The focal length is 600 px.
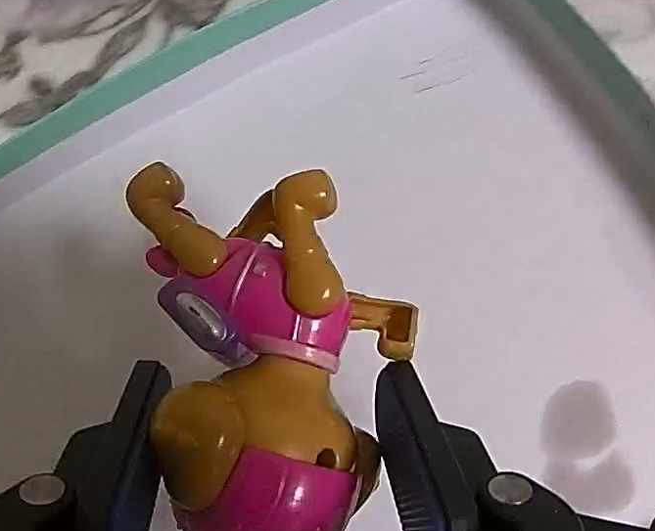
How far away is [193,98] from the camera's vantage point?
0.709 ft

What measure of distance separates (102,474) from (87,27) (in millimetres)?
227

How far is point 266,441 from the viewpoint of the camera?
0.318ft

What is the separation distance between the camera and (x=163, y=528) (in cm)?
17.2

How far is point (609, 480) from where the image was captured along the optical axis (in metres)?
0.16

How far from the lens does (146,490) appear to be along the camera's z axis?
9.1 centimetres

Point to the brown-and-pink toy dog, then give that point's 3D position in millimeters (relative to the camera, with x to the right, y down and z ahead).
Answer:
(261, 432), at (-11, 28, 98)

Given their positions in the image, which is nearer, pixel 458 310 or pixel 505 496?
pixel 505 496

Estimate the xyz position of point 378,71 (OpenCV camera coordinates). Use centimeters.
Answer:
(1.9, -7.0, 21.1)

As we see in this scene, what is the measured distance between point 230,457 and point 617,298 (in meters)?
0.13

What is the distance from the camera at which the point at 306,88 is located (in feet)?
0.70

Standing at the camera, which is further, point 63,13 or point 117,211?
point 63,13

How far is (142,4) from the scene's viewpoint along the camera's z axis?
0.24m

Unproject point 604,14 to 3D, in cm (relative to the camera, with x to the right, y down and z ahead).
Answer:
(11.3, -9.7, 20.8)

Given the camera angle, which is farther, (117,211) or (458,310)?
(117,211)

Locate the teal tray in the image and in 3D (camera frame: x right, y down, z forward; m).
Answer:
[477,178], at (0.050, -0.028, 0.193)

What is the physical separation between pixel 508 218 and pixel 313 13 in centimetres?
10.2

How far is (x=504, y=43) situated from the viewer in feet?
0.68
